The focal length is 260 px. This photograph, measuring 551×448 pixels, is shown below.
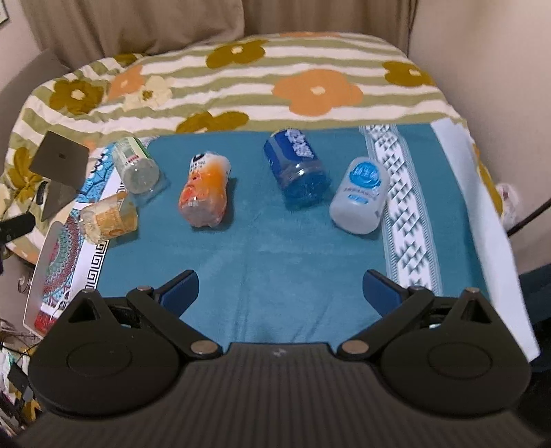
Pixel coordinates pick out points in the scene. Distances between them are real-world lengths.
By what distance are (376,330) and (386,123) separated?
0.706m

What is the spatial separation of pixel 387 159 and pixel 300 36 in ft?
3.239

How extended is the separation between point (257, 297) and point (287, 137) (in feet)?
0.651

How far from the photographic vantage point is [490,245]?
0.748 ft

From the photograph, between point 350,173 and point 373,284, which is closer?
point 373,284

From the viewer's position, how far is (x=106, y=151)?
44.2cm

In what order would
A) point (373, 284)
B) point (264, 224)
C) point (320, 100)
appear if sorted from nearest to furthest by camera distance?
point (373, 284) → point (264, 224) → point (320, 100)

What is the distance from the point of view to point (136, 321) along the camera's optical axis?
0.077 meters

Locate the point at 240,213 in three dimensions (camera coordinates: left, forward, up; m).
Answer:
(0.050, 0.337, 0.000)

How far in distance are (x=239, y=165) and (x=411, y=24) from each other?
131.4 centimetres

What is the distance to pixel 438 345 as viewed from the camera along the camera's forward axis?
50mm

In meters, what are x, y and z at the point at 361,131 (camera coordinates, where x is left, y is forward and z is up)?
(-0.143, 0.414, 0.141)

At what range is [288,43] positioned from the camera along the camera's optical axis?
934 millimetres

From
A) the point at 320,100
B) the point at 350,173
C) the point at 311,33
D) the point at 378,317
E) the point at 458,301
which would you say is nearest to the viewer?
the point at 458,301

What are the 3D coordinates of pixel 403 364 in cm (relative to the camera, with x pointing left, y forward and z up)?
(-2.9, 4.6, -3.5)

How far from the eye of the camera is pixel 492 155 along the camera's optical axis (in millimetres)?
652

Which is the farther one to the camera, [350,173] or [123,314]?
[350,173]

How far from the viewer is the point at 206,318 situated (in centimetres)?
26.8

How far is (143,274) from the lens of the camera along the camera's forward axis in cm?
30.1

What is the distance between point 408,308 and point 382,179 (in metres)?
0.233

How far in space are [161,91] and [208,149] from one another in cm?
72.1

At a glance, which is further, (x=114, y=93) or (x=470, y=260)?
(x=114, y=93)

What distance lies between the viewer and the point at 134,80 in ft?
3.150
